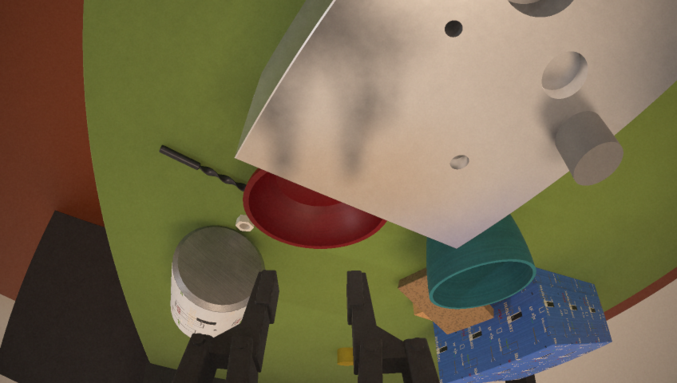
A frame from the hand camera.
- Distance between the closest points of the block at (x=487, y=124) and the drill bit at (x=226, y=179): 8 centimeters
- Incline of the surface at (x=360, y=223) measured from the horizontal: 65 degrees
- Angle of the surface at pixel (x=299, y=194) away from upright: 90 degrees
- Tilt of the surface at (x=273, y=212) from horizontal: 59 degrees
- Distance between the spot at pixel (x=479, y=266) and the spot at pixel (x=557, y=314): 14 centimeters
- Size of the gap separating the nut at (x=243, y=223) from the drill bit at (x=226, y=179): 3 centimeters
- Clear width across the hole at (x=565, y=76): 2 centimeters
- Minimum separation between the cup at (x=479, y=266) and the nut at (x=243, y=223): 14 centimeters
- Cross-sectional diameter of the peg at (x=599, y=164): 2 centimeters
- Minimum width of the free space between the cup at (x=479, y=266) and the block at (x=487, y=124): 4 centimeters
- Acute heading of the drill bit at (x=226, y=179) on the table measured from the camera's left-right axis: 38 degrees
